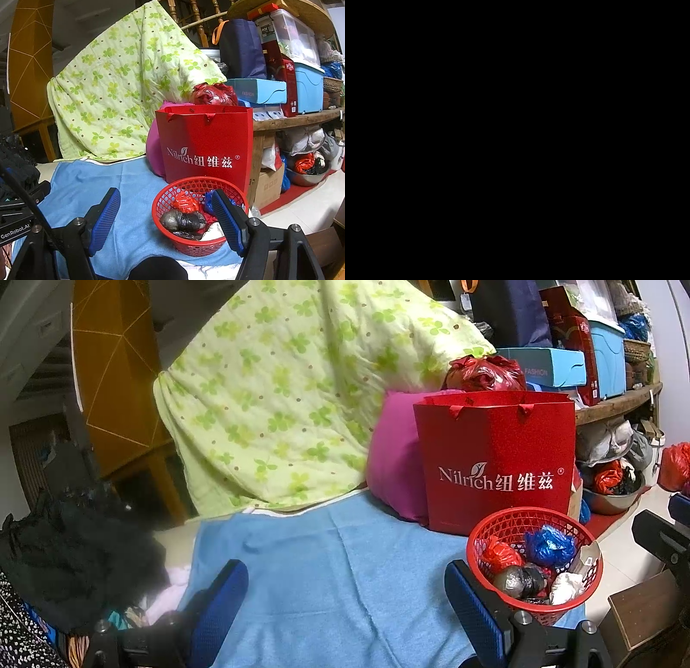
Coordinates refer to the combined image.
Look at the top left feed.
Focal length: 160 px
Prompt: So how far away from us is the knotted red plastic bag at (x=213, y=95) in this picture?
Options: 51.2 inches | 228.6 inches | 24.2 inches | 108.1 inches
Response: 24.2 inches

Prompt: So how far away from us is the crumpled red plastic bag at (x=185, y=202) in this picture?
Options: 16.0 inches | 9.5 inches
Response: 16.0 inches

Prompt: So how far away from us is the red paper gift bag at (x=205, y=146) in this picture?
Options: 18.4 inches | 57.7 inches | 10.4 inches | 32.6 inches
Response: 18.4 inches

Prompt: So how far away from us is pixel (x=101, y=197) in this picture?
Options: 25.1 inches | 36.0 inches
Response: 25.1 inches

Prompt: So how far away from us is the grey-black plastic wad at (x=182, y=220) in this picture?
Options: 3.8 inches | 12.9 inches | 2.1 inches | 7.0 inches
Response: 12.9 inches

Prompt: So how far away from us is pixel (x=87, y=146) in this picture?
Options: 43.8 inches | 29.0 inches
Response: 43.8 inches

